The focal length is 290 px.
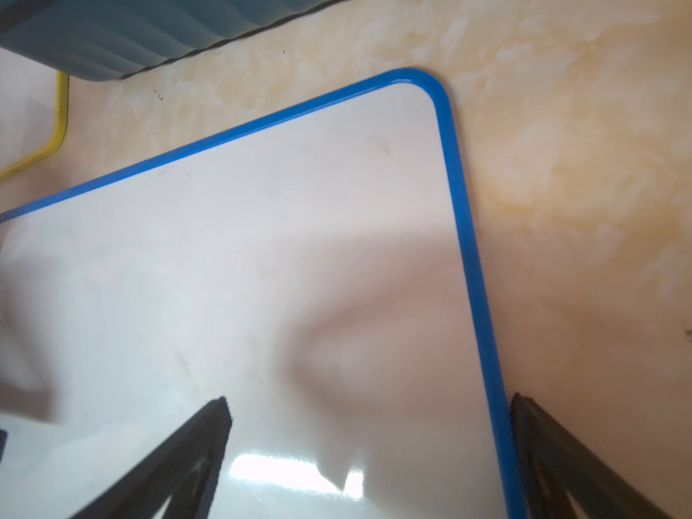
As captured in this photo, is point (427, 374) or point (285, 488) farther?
point (285, 488)

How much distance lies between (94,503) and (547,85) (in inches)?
6.63

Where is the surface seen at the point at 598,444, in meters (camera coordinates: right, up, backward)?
(0.079, -0.054, -0.088)

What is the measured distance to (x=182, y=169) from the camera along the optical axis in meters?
0.181

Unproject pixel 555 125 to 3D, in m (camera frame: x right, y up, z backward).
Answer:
(0.074, 0.044, -0.099)

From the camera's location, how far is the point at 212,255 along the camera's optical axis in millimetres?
163

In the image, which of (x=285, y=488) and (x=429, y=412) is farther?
(x=285, y=488)

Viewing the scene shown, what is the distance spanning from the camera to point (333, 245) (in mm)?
131

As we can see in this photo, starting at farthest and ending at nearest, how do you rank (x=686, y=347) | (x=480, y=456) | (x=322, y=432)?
(x=322, y=432)
(x=480, y=456)
(x=686, y=347)

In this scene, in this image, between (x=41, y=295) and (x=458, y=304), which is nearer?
(x=458, y=304)

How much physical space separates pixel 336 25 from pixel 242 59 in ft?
0.197

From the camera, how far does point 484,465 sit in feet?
0.334

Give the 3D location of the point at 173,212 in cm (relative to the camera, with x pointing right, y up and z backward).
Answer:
(-10.2, 2.6, -18.0)

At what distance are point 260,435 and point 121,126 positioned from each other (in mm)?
217

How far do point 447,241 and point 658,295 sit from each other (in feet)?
0.212

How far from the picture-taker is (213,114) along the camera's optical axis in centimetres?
17.4

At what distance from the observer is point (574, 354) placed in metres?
0.092

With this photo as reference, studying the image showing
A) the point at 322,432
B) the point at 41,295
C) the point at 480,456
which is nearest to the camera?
the point at 480,456

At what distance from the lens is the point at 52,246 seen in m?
0.238

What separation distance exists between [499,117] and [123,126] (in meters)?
0.244

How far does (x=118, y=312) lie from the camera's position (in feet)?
0.633

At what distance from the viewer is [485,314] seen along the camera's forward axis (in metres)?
0.104

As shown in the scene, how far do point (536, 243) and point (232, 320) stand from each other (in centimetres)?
14.1
